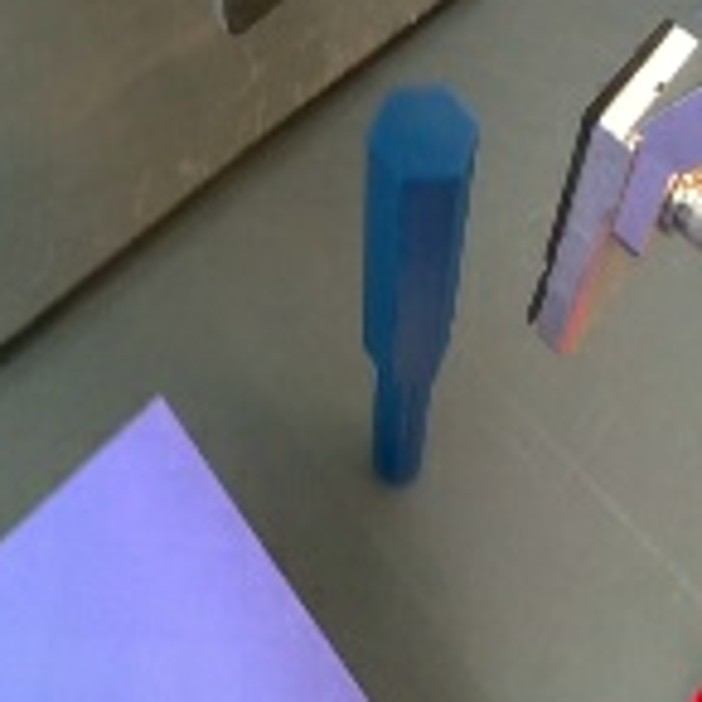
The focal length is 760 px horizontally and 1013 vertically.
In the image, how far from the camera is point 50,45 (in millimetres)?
239

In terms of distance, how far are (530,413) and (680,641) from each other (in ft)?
0.207

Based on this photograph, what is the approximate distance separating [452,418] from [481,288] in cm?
4.1

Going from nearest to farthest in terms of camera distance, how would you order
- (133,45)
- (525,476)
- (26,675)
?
1. (26,675)
2. (525,476)
3. (133,45)

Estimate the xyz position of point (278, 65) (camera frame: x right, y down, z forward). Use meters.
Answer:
(-0.027, -0.081, 0.282)

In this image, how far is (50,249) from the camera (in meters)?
0.244

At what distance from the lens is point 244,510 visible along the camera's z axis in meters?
0.224

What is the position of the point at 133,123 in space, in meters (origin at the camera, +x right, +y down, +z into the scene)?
(-0.074, -0.058, 0.255)

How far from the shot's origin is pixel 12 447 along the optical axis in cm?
23.3

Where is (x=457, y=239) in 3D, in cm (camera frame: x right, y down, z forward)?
(2.3, -1.8, 16.1)

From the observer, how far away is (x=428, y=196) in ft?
0.484

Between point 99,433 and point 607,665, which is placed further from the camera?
point 99,433

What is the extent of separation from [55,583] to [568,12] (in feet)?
0.903

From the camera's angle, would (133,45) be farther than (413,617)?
Yes

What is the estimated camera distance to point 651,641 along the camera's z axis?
208 mm

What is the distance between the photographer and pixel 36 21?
23.7 cm

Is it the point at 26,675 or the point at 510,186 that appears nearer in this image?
the point at 26,675

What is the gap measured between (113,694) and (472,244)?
0.169 m

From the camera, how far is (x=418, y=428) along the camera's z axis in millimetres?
211

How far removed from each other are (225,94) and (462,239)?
0.451ft

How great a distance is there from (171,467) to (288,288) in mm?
100

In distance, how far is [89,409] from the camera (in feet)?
0.785

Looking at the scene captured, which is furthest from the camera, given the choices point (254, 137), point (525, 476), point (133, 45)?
point (254, 137)
